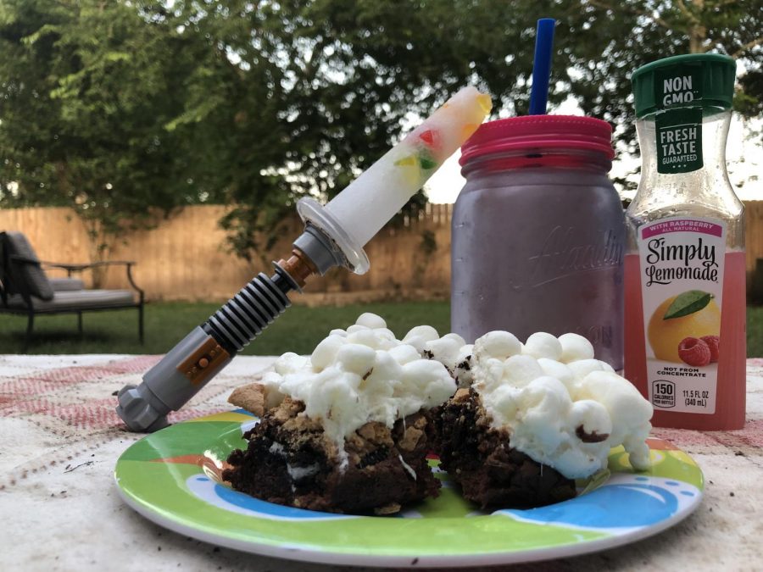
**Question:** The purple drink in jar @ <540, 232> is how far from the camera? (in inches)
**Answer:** approx. 20.9 in

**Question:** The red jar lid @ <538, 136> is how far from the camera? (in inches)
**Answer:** approx. 21.0 in

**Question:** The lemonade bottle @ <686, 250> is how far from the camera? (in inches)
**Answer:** approx. 19.9 in

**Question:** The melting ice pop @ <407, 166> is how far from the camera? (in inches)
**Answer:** approx. 21.4 in

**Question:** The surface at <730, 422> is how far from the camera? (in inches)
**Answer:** approx. 20.3 in

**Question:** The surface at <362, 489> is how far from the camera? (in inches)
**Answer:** approx. 15.2 in

